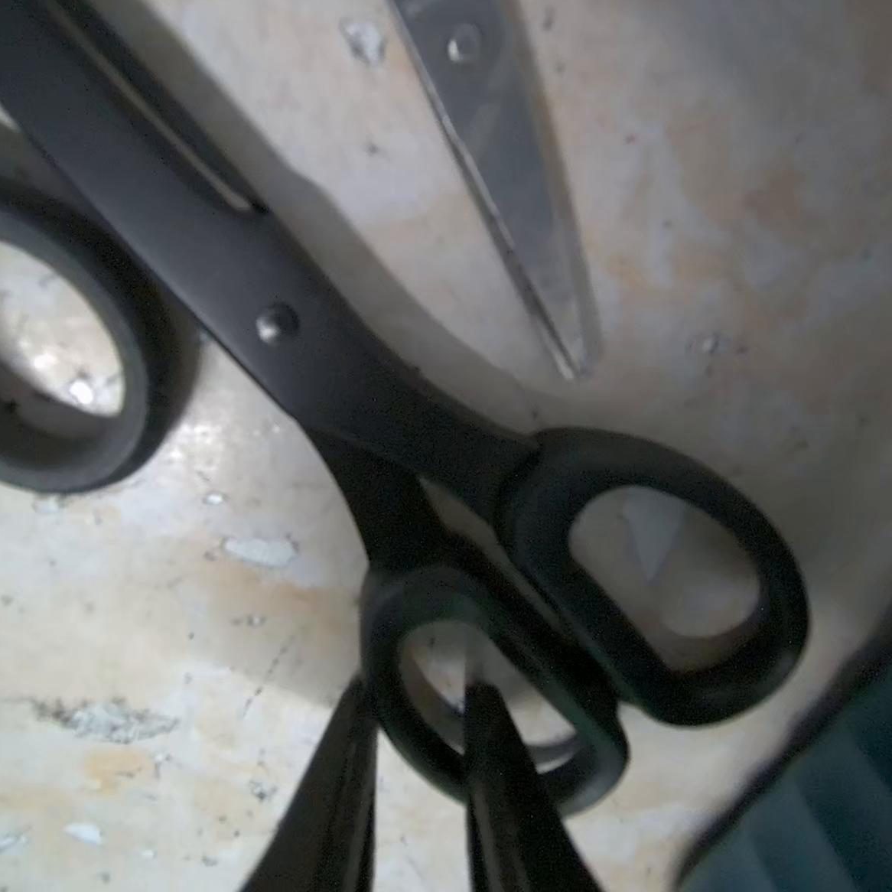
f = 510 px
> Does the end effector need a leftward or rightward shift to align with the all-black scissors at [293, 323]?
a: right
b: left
b
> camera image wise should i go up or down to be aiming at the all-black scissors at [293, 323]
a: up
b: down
a
